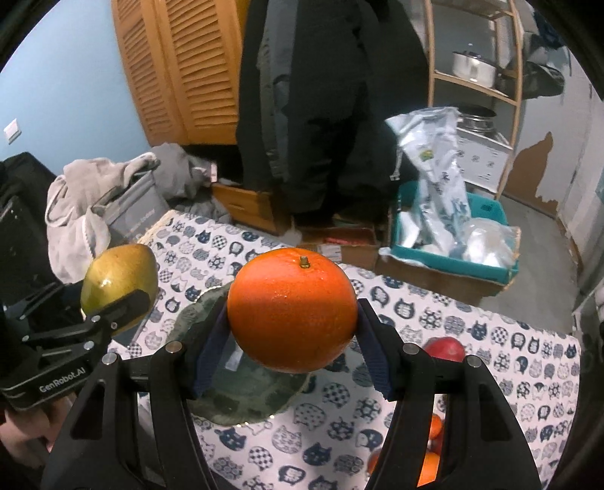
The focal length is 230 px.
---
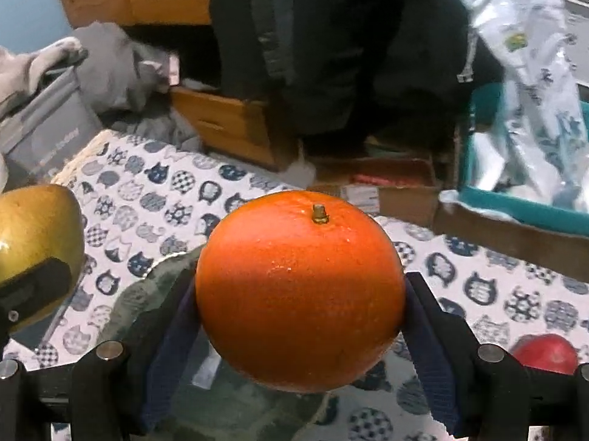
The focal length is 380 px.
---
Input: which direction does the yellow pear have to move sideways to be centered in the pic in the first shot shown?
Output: right
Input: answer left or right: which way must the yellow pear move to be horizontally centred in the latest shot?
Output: right
